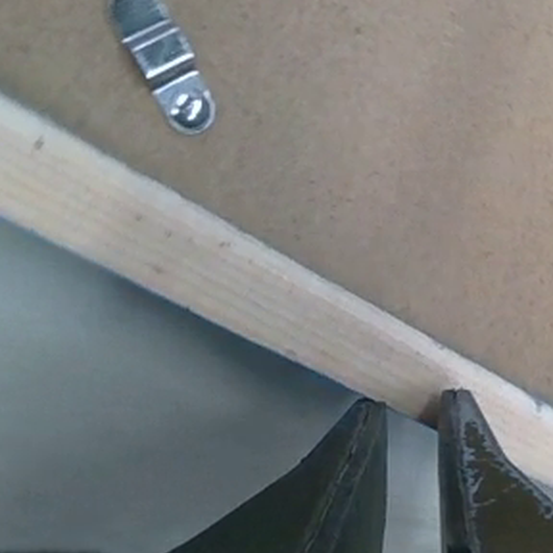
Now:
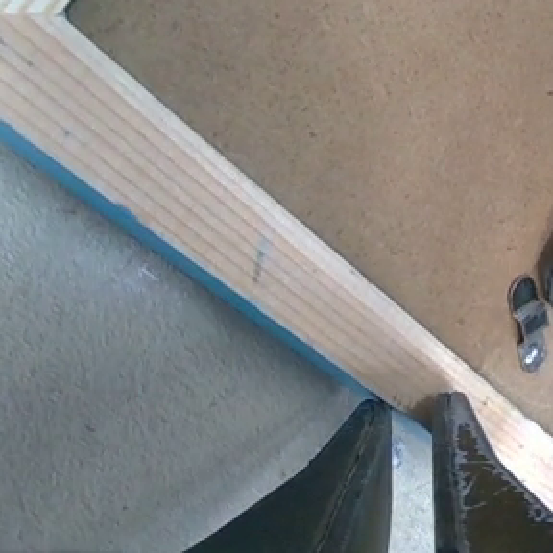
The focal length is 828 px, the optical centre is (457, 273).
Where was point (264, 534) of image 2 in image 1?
on the gripper
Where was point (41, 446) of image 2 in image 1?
out of view
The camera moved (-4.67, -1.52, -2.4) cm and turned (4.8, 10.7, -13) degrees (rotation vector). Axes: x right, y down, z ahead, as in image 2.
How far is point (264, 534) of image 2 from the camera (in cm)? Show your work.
Same point in image 1: it moves with the camera, so can't triangulate
Estimated depth ≈ 8.4 cm
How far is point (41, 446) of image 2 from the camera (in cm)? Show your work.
Same point in image 1: out of view, so can't triangulate
Estimated depth ≈ 12.4 cm
